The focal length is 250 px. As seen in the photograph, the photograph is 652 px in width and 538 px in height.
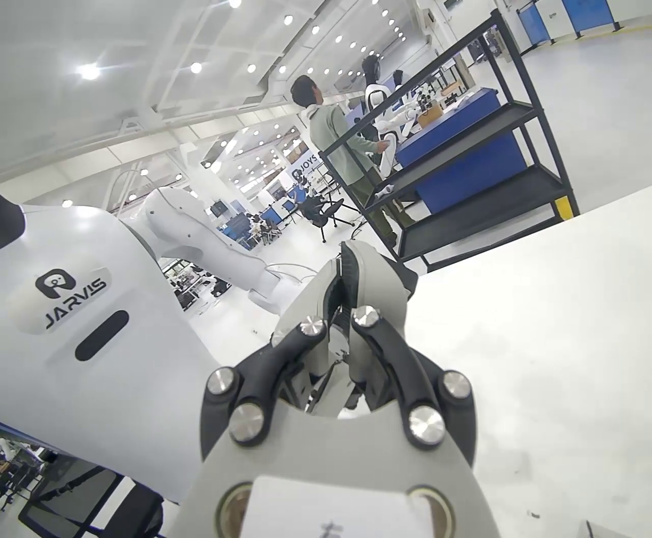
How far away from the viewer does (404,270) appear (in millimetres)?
232

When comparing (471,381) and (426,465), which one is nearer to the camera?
(426,465)

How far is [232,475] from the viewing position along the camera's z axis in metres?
0.048

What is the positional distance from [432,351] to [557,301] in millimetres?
215

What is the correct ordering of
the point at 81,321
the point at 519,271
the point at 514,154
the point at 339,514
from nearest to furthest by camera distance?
the point at 339,514 → the point at 81,321 → the point at 519,271 → the point at 514,154

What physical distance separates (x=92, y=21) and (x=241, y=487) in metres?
4.074

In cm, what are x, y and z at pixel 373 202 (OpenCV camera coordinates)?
(21.6, -28.5, 126.4)

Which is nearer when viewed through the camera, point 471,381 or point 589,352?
point 589,352

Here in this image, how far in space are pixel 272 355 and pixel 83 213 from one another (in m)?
0.436

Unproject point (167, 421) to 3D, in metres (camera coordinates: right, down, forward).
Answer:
(-0.235, 0.234, 0.323)

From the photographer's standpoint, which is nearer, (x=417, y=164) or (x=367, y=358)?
(x=367, y=358)

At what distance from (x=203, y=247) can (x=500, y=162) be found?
1.387 metres

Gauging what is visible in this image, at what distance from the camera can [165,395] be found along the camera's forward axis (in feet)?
1.070

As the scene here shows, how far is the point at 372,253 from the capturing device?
0.114m

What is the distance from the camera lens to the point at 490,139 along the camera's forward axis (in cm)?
84.9

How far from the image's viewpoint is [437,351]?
1.468ft

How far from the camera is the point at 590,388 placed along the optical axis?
0.879 ft

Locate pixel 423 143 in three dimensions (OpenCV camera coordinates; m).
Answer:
(0.505, -0.627, 1.333)

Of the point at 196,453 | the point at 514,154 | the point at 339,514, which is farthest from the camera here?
the point at 514,154

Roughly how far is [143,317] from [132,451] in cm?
18.0

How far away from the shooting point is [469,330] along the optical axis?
1.440 feet

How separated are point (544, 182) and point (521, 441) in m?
1.224

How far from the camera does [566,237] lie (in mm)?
456
